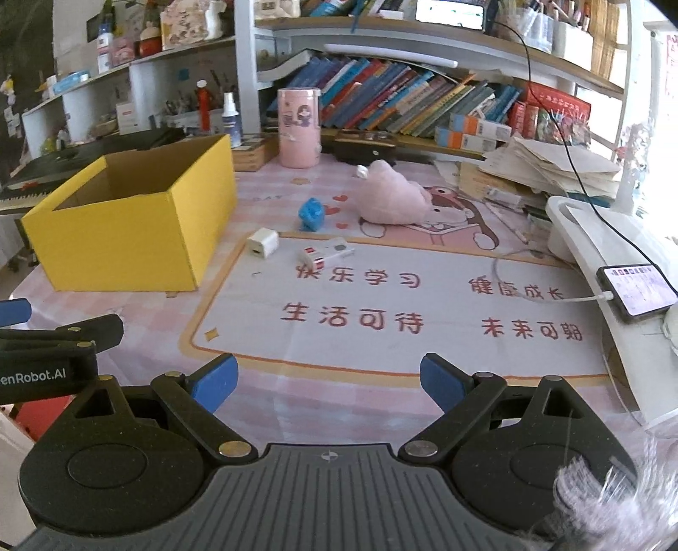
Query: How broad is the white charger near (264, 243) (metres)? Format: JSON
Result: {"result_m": 0.035}
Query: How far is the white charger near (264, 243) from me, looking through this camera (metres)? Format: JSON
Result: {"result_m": 0.351}
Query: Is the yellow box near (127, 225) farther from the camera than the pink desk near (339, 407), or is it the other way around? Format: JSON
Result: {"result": "yellow box"}
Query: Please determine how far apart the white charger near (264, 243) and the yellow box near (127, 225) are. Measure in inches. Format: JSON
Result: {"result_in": 6.0}
